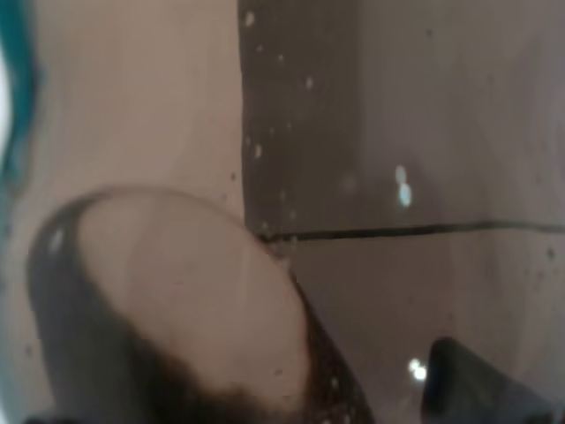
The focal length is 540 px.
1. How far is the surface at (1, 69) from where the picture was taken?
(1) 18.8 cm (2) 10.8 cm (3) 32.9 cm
1
